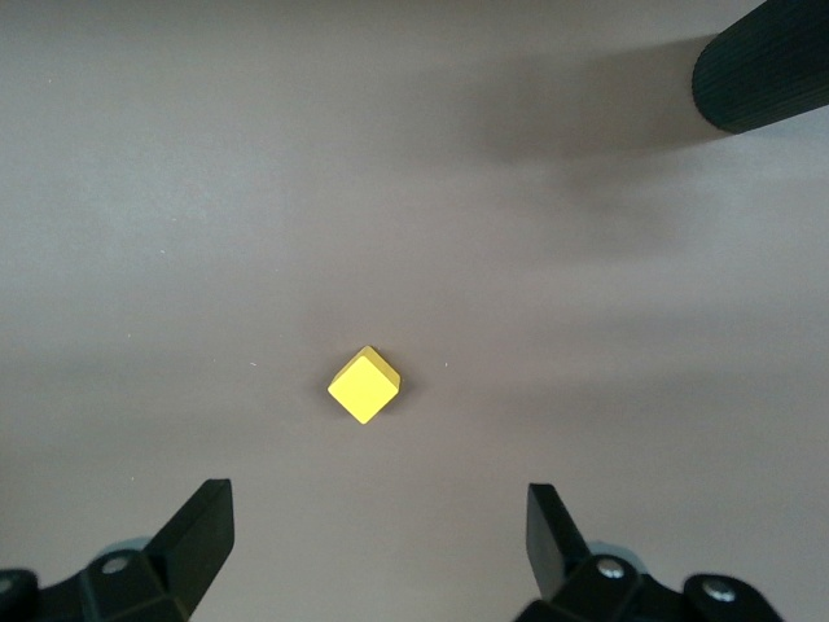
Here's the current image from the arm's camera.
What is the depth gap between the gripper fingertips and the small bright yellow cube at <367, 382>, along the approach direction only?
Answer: 29.7 centimeters
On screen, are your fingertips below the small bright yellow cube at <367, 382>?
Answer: yes
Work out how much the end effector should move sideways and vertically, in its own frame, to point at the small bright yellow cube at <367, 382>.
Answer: 3.3 centimeters left / 3.9 centimeters down
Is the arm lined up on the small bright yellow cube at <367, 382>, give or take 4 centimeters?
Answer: no
